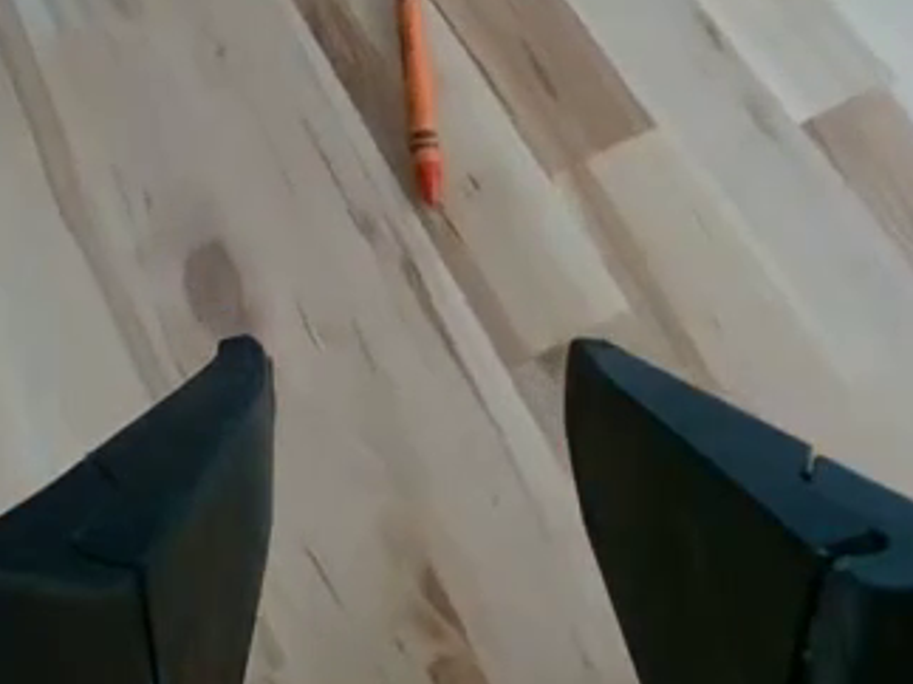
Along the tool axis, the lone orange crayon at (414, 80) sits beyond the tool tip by 20.2 centimetres.
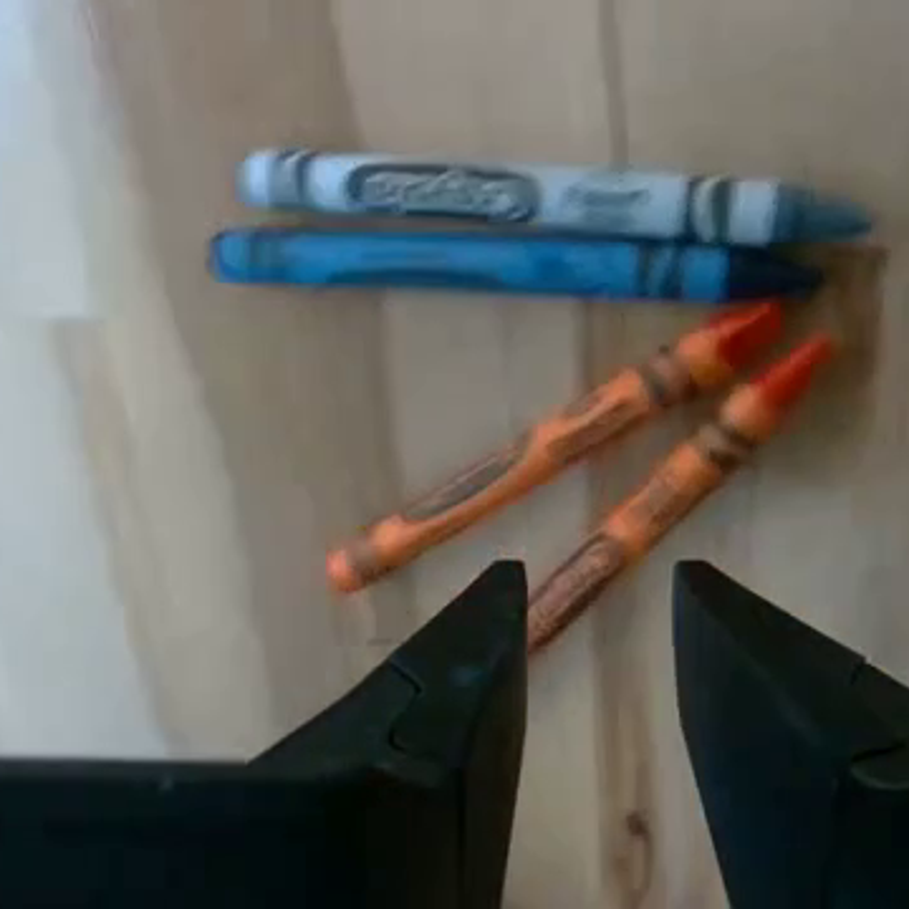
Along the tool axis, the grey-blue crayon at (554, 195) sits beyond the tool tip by 2.3 centimetres.
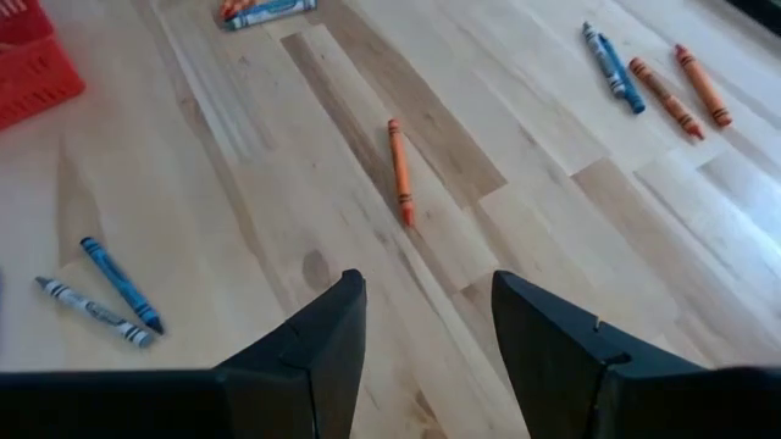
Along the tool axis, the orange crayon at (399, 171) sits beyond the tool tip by 19.1 centimetres.
